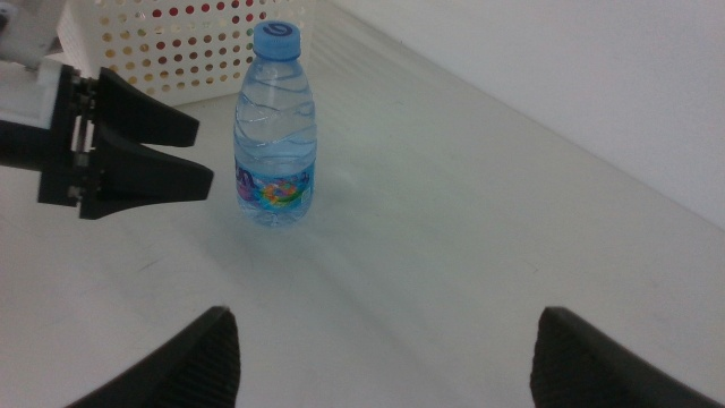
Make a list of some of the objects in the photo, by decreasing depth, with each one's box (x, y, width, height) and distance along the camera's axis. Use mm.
white perforated plastic basket: [59, 0, 256, 105]; 503 mm
clear plastic water bottle: [233, 20, 84, 207]; 367 mm

